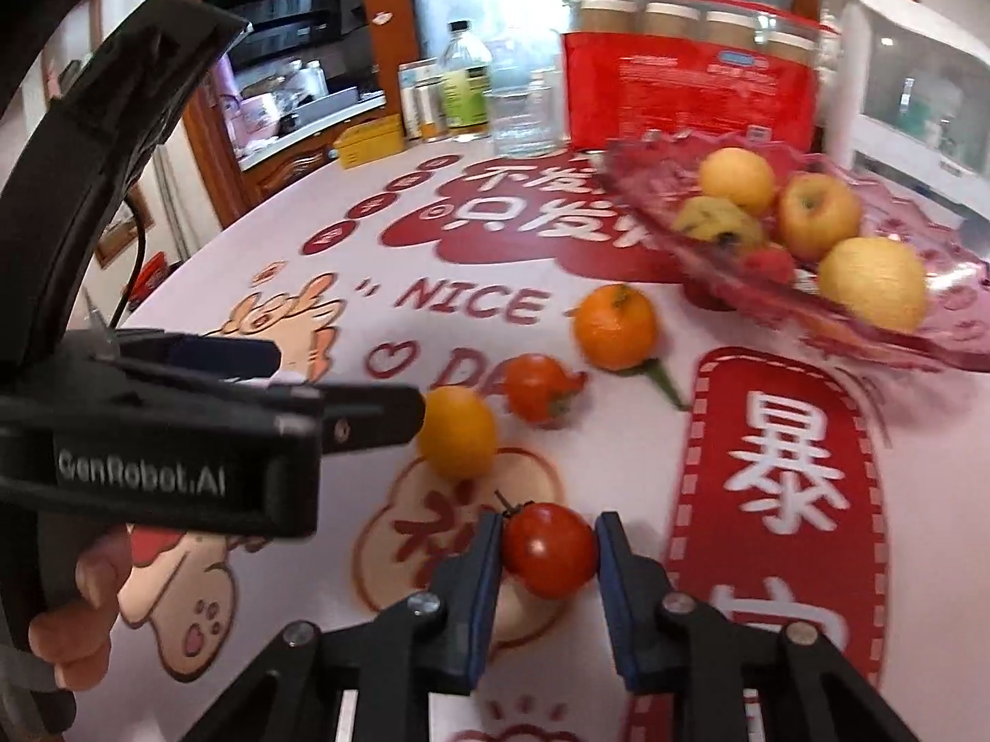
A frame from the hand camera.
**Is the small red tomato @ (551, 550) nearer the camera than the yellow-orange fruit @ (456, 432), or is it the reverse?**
I'd say the small red tomato.

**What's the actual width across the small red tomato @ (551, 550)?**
The small red tomato @ (551, 550): about 0.025 m.

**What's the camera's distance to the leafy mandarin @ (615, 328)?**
Its depth is about 0.167 m.

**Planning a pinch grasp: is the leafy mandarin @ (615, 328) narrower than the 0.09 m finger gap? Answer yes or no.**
Yes.

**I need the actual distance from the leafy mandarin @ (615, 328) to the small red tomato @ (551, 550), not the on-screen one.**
~0.099 m

